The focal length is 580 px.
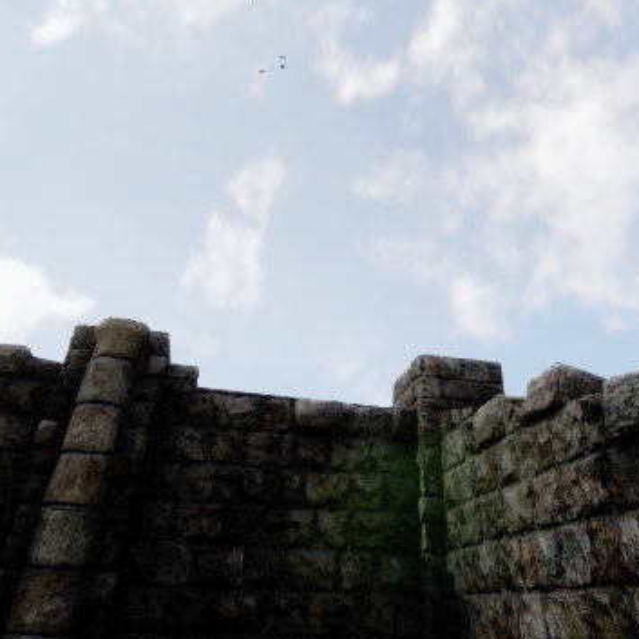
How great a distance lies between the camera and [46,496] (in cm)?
697

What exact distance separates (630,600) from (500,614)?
6.75 ft

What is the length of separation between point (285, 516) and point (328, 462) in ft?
2.99

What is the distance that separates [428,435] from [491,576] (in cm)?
219

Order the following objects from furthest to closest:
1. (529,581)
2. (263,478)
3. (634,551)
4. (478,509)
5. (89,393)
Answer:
(263,478) > (89,393) > (478,509) > (529,581) > (634,551)

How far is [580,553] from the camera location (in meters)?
4.99

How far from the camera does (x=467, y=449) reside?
738 cm

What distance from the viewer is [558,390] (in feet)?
18.0

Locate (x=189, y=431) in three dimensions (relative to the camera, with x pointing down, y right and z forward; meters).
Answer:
(1.50, -1.78, 8.02)

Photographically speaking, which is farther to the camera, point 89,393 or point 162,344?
point 162,344

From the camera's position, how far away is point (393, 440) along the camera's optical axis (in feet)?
27.9

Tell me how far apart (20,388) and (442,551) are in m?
5.91

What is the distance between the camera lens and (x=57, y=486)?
6923 millimetres

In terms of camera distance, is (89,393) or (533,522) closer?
(533,522)

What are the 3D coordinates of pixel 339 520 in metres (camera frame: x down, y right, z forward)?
(2.59, 0.25, 7.91)

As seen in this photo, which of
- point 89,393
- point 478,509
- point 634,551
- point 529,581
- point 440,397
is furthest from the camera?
point 440,397

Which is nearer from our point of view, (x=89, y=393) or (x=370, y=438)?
(x=89, y=393)

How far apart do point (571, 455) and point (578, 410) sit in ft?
1.35

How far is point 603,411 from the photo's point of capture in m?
4.75

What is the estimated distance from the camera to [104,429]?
7289 mm

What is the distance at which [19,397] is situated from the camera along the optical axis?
7773mm

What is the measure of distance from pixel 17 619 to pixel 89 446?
5.98 ft

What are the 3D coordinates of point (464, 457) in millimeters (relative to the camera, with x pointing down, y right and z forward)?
(1672, 1781, 7458)
